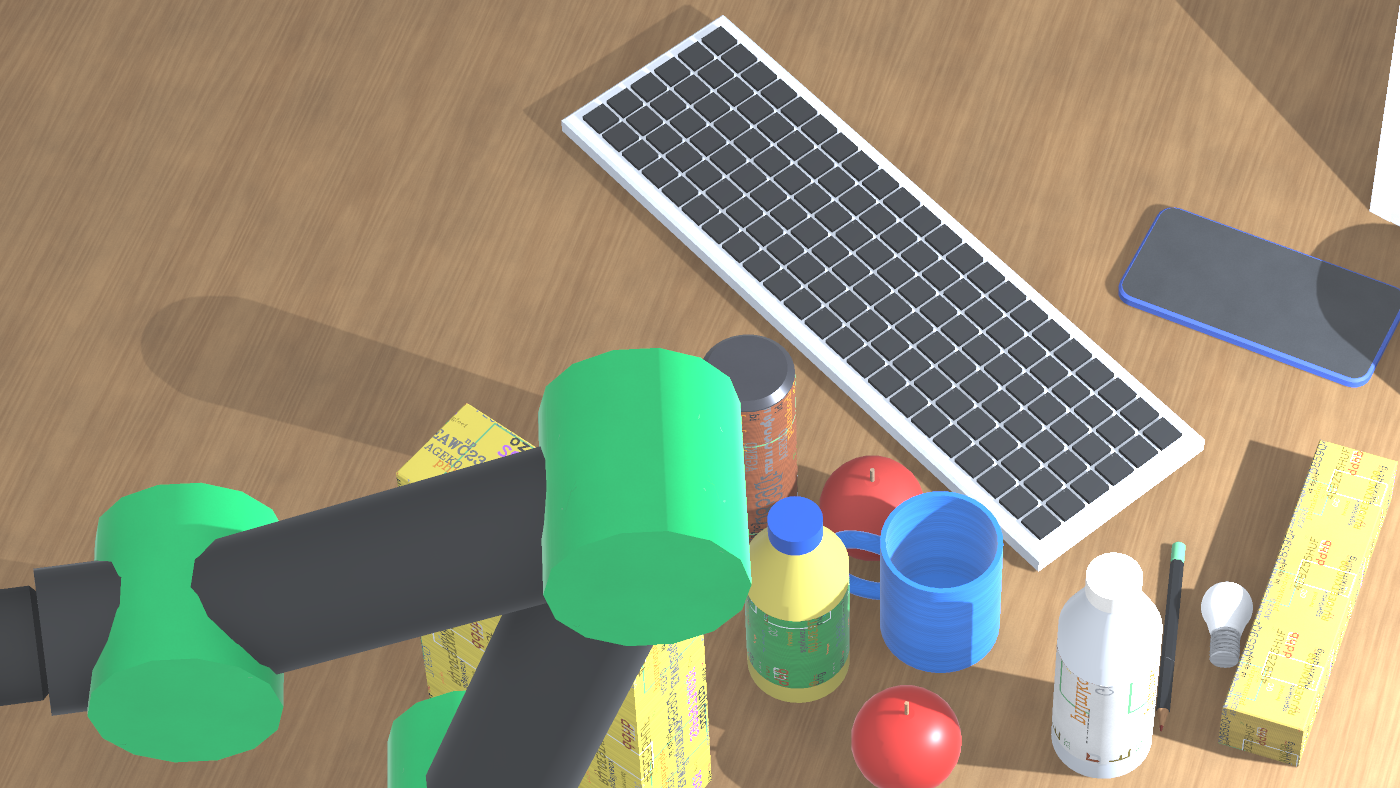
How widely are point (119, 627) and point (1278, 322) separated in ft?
2.704

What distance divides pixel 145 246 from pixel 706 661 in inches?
18.03

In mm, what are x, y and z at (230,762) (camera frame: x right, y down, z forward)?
(-262, 206, 2460)

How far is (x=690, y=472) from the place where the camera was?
196.0 centimetres

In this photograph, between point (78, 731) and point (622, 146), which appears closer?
point (78, 731)

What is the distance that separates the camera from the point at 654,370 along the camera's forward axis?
198.7 cm

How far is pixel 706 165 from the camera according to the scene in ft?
8.796

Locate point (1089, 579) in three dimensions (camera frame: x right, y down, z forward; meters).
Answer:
(0.205, 0.098, 2.324)

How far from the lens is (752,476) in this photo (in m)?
2.482

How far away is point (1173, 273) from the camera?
2.632 m

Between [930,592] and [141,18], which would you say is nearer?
[930,592]

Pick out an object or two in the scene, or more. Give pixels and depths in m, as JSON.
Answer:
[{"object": "bottle", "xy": [798, 605], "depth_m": 2.393}, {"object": "bulb", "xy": [1226, 621], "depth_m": 2.467}]

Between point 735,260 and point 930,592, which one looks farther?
point 735,260

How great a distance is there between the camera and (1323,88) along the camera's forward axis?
2724mm

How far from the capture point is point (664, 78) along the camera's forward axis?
2.723 meters

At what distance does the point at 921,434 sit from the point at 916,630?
154 mm

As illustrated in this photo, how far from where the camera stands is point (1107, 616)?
91.80 inches

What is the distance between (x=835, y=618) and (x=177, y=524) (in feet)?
1.488
